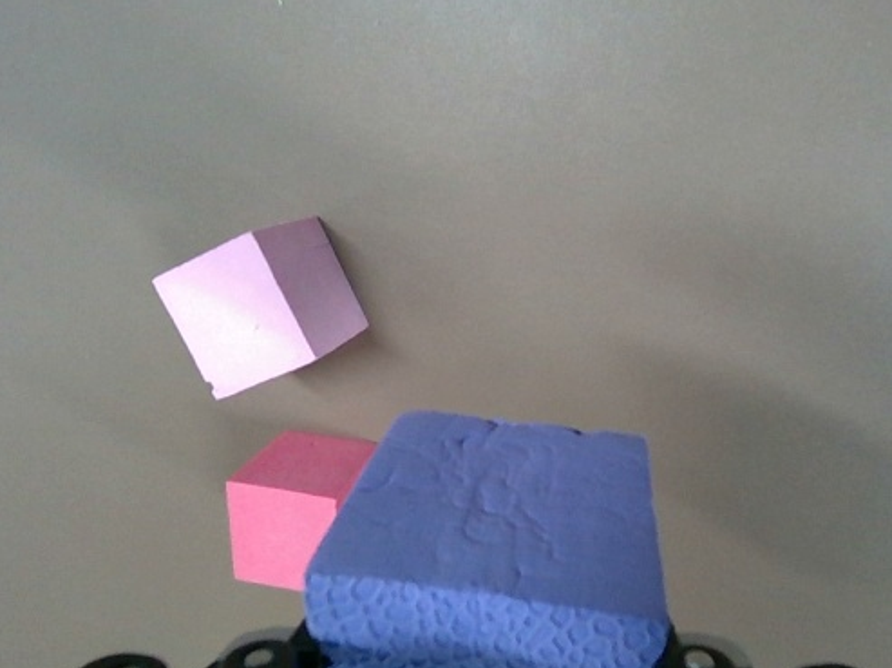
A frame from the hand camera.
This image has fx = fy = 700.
Input: A tray lid slides in from the camera's right side. Which is hidden last: the purple block near <489, 614> or the pink block near <259, 306>?
Output: The pink block
Input: Would sliding the purple block near <489, 614> leftward in the image start closing the horizontal gap to the pink block near <259, 306>?
Output: Yes
Input: A helper must lay a rope straight from the camera to one object. Which requires the shortest rope, the pink block near <259, 306> or the purple block near <489, 614>?
Output: The purple block
Input: If objects in the photo were listed from top to bottom, which of the pink block near <259, 306> or the purple block near <489, 614> would come later?
Output: The purple block
Input: With one ping from a sonar on the camera, would it pick up the echo off the pink block near <259, 306> after the one off the purple block near <489, 614>?
Output: Yes
